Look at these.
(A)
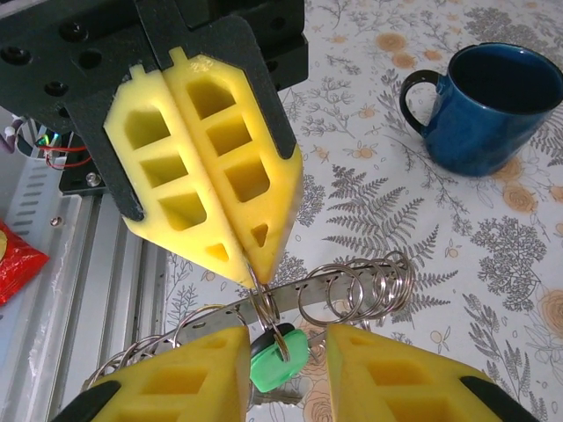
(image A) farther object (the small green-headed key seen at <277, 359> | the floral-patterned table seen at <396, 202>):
the floral-patterned table
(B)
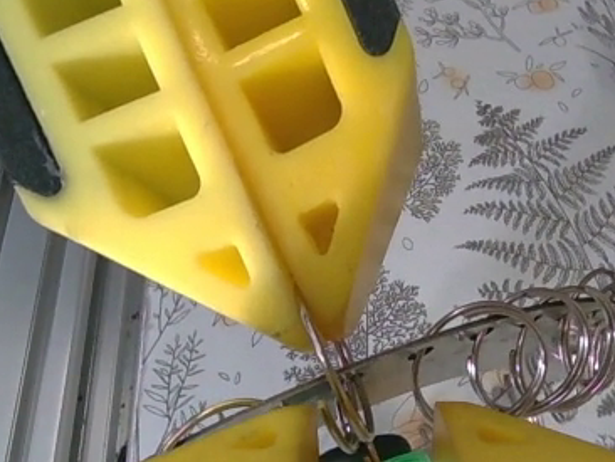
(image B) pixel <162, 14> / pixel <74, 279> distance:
239 mm
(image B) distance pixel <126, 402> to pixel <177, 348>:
28 mm
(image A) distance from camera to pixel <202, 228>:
92 mm
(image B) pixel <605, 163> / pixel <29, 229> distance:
267 mm
